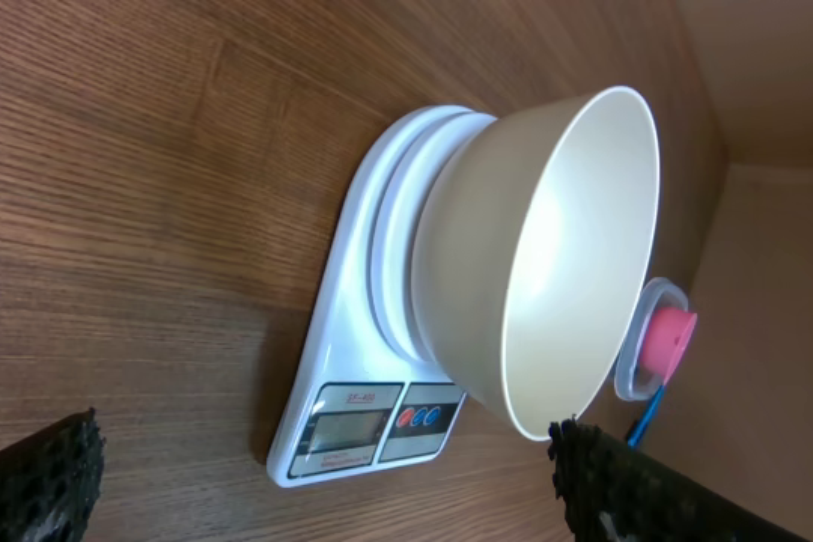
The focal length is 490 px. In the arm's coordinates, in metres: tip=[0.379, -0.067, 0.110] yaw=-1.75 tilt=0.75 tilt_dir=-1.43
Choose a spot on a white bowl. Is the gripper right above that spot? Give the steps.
White bowl: at (524, 321)
Going straight down, the gripper lands at: (121, 299)
Gap right in the picture ≈ 0.223 m
Gap up in the picture ≈ -0.045 m
Picture right, in the arm's axes = (cos(yaw), sin(yaw)) = (cos(-1.75), sin(-1.75)) = (-0.178, -0.984)
Picture up, in the arm's axes = (-sin(yaw), cos(yaw)) = (0.984, -0.178)
Move = gap right × picture right + gap up × picture up = 0.223 × (-0.178, -0.984) + (-0.045) × (0.984, -0.178) = (-0.084, -0.211) m
New position = tip + move = (0.379, -0.067) + (-0.084, -0.211) = (0.295, -0.278) m
Length of the move = √((-0.084)² + (-0.211)²) = 0.227 m
Lined up (within 0.02 m)? 0.227 ≥ 0.02, so no
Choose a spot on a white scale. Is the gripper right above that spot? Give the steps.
White scale: at (366, 422)
Going straight down, the gripper lands at: (121, 299)
Gap right in the picture ≈ 0.120 m
Gap up in the picture ≈ -0.091 m
Picture right, in the arm's axes = (cos(yaw), sin(yaw)) = (cos(-1.75), sin(-1.75)) = (-0.178, -0.984)
Picture up, in the arm's axes = (-sin(yaw), cos(yaw)) = (0.984, -0.178)
Move = gap right × picture right + gap up × picture up = 0.120 × (-0.178, -0.984) + (-0.091) × (0.984, -0.178) = (-0.111, -0.102) m
New position = tip + move = (0.379, -0.067) + (-0.111, -0.102) = (0.268, -0.169) m
Length of the move = √((-0.111)² + (-0.102)²) = 0.151 m
Lined up (within 0.02 m)? 0.151 ≥ 0.02, so no
